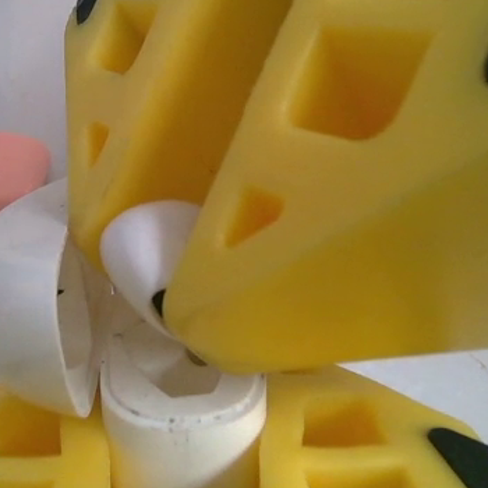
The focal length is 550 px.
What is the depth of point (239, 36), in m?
0.071
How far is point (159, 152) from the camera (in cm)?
6.7
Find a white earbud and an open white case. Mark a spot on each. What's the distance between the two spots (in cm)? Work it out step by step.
White earbud: at (144, 241), depth ≈ 5.9 cm
Open white case: at (180, 416), depth ≈ 5.9 cm
Difference across the image ≈ 1.9 cm
Depth difference = 5.9 - 5.9 = 0.0 cm
Total distance = √(difference across the image² + depth difference²) = √(1.9² + 0.0²) = 1.9 cm
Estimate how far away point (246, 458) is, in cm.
6.1
